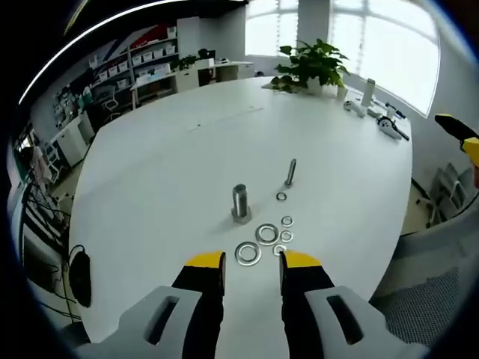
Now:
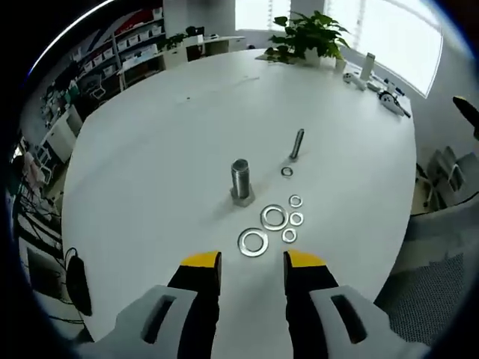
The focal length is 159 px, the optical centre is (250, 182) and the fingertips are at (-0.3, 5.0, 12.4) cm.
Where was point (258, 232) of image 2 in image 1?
[253, 245]
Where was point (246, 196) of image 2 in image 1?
[244, 215]
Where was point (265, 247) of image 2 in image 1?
[258, 259]
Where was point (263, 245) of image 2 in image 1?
[257, 257]
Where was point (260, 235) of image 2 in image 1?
[254, 248]
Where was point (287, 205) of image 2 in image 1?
[280, 224]
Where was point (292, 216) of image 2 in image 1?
[283, 234]
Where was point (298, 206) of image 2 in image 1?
[289, 225]
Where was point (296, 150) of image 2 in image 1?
[290, 178]
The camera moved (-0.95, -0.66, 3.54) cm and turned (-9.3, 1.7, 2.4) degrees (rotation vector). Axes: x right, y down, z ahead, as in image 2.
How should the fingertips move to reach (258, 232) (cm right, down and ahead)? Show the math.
Match in image 1: (253, 245)
Lens distortion: too large to triangulate
Estimated depth ≈ 18.7 cm
Right of the camera = (x − centre x) × depth ÷ focal length = (258 − 250) × 18.7 ÷ 159 = 0.9 cm
Down from the camera = (y − centre y) × depth ÷ focal length = (232 − 182) × 18.7 ÷ 159 = 5.9 cm
Offset = (right, down, depth) − fingertips = (0.9, 5.9, 18.7) − (-0.3, 5.0, 12.4) = (1.2, 0.9, 6.3) cm
Between the fingers? no
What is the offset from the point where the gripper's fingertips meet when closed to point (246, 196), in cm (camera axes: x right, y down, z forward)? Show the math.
Match in image 1: (244, 215)
Lens distortion: small
With the camera's turn undone = (244, 215) rotated by (9.3, -1.7, -2.4) degrees = (240, 189)
Parallax in y = 189 − 196 = -7 px, too small to triangulate
Estimated depth ≈ 19.7 cm
Right of the camera = (x − centre x) × depth ÷ focal length = (246 − 250) × 19.7 ÷ 159 = -0.5 cm
Down from the camera = (y − centre y) × depth ÷ focal length = (196 − 182) × 19.7 ÷ 159 = 1.7 cm
Offset = (right, down, depth) − fingertips = (-0.5, 1.7, 19.7) − (-0.3, 5.0, 12.4) = (-0.2, -3.3, 7.3) cm
Between the fingers? no
